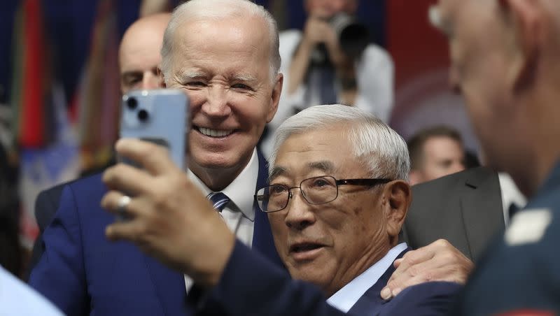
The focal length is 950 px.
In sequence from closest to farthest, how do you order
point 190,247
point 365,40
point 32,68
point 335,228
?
point 190,247 < point 335,228 < point 365,40 < point 32,68

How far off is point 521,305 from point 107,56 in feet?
15.5

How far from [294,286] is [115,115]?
13.8 ft

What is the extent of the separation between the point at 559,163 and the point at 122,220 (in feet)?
1.94

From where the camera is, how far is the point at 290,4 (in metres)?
5.29

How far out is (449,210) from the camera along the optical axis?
332cm

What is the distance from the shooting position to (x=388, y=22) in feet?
17.4

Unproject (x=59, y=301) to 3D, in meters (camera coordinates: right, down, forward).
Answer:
(-0.64, 0.42, 2.77)

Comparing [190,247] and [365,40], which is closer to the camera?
[190,247]

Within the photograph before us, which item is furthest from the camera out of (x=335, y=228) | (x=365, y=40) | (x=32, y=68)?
(x=32, y=68)

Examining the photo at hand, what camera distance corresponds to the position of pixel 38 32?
5.61 meters

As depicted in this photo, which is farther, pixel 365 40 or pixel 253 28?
pixel 365 40

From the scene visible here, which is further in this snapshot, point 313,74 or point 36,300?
point 313,74

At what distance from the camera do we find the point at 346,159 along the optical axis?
9.25ft

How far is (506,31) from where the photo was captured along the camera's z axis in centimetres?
128

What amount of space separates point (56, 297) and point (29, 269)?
68 centimetres

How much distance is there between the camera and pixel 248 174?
3045 millimetres

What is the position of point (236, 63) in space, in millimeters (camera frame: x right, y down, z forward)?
(-134, -294, 2934)

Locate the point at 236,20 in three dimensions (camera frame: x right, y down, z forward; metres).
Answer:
(-0.14, -0.44, 3.00)

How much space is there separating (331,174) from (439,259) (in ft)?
1.52

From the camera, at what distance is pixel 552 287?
1047 mm

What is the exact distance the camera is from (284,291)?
1394mm

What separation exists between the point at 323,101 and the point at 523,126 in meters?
3.45
